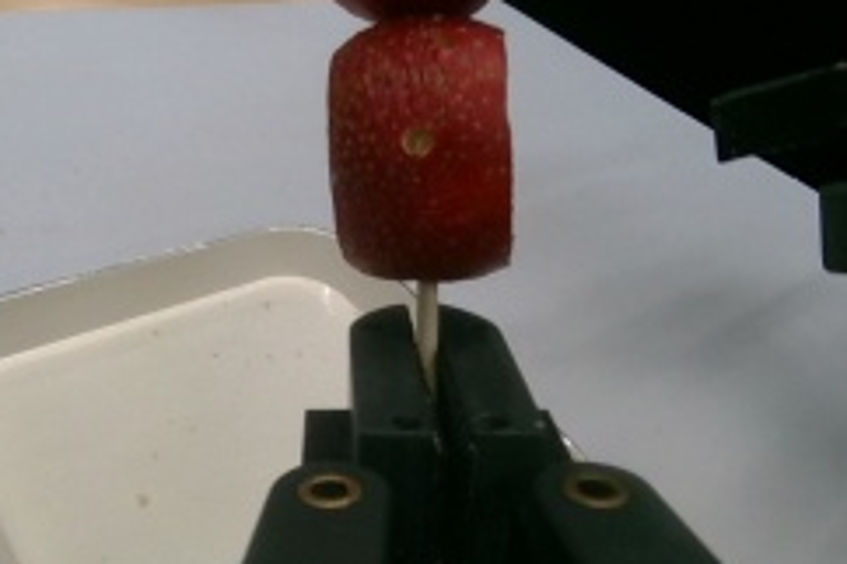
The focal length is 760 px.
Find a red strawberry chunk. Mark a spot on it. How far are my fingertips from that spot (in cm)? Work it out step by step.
Where the fingertips would meet: at (404, 376), depth ≈ 11.4 cm
Red strawberry chunk: at (418, 120), depth ≈ 7.8 cm
Ahead = object depth - fingertip depth = 7.8 - 11.4 = -3.6 cm
Right of the fingertips ≈ -0.2 cm
Down from the fingertips ≈ -2.8 cm
Straight-line distance = sqrt(ahead^2 + right^2 + down^2) = sqrt((-3.6)^2 + (-0.2)^2 + (-2.8)^2) = 4.6 cm
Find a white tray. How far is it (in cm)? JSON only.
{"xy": [113, 387], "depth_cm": 22.1}
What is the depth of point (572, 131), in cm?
43.5
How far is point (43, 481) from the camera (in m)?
0.194
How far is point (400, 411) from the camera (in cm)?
8.1
